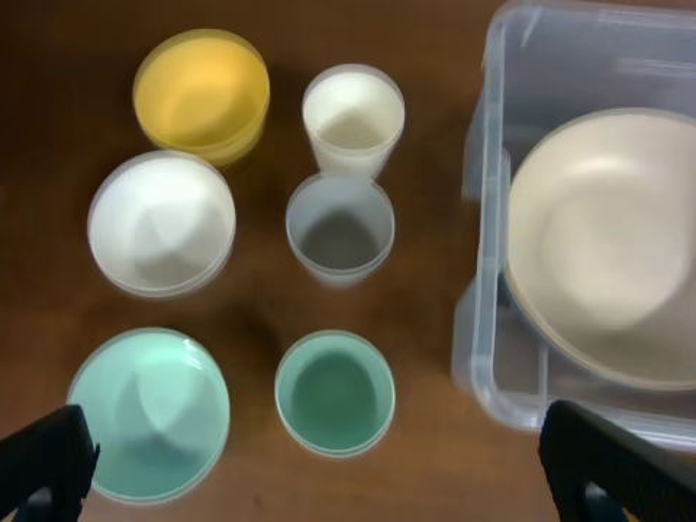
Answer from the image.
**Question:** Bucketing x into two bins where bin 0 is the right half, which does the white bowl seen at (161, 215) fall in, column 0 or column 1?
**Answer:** column 1

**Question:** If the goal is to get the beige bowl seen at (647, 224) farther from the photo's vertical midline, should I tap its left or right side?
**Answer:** left

